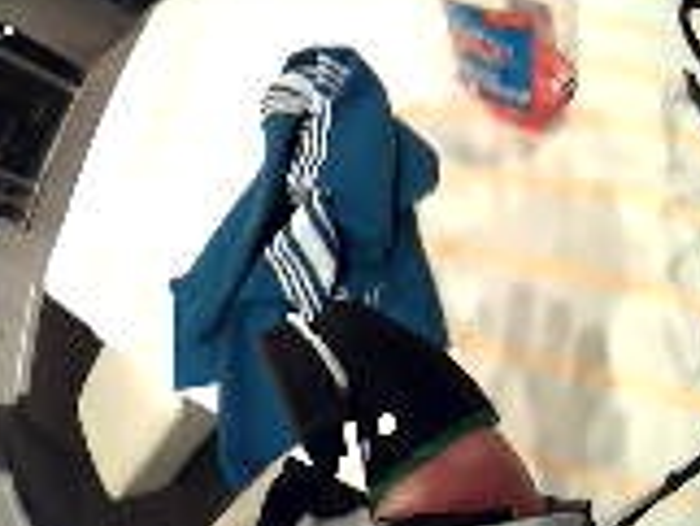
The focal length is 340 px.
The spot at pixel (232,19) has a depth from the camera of 19.9 inches.
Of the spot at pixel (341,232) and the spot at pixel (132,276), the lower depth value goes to the spot at pixel (341,232).
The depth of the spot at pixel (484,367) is 9.6 inches.
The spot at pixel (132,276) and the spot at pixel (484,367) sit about 19.3 inches from each other.
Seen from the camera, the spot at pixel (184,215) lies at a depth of 16.7 inches.
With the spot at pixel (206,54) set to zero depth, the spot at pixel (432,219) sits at -8.9 inches.
